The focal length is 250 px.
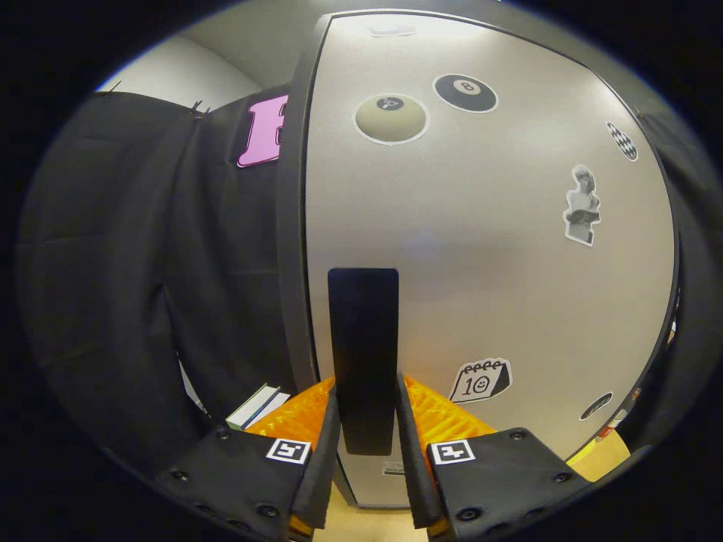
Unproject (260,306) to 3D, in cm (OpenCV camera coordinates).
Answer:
(-28.2, 10.8, 63.9)

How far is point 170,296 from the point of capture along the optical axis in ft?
2.111

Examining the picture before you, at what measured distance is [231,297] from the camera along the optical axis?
0.650 meters

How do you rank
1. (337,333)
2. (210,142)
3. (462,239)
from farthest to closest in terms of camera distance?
(210,142) > (462,239) > (337,333)

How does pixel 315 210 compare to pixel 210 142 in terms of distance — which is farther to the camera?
pixel 210 142

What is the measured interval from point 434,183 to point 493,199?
0.119 ft

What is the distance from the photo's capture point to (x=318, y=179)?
0.137m

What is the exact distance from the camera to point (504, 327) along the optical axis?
0.424 ft

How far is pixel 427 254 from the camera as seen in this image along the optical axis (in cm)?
13.2

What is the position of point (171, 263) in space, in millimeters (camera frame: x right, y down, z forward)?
(-636, -36, 645)

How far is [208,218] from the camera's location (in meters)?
0.639

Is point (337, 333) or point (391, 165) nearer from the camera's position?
point (337, 333)

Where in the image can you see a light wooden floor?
(370, 519)

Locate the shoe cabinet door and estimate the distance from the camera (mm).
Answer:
[491,248], 125 mm

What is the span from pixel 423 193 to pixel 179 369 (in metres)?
0.939

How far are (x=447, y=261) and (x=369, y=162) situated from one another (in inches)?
3.11

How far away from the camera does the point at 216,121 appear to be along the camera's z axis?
61.3 cm

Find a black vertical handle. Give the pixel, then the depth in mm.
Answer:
[364, 354], 109 mm

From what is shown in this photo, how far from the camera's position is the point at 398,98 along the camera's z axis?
4.78 inches

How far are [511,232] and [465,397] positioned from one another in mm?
129
